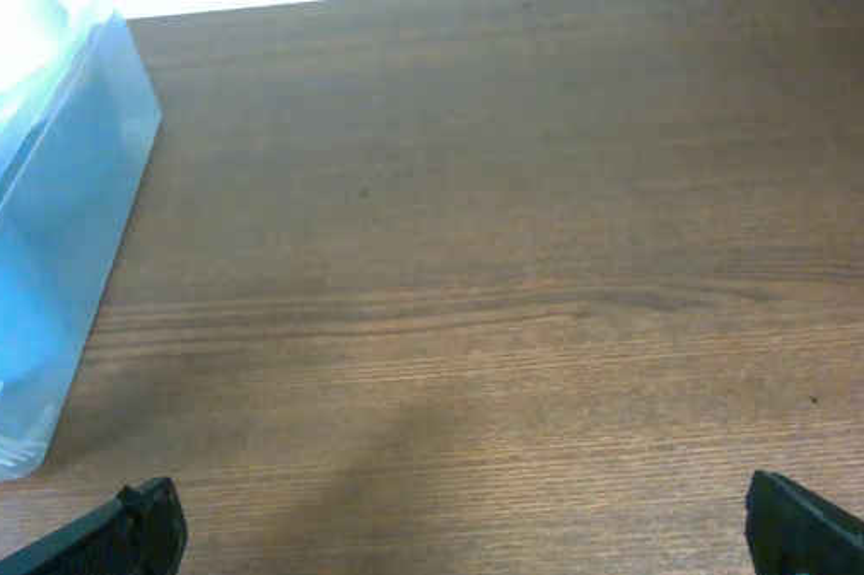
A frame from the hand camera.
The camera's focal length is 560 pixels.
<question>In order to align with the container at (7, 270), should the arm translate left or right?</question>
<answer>Left</answer>
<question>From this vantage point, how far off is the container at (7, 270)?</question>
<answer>Approx. 8.8 in</answer>
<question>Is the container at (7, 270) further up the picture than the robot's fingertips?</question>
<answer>Yes</answer>
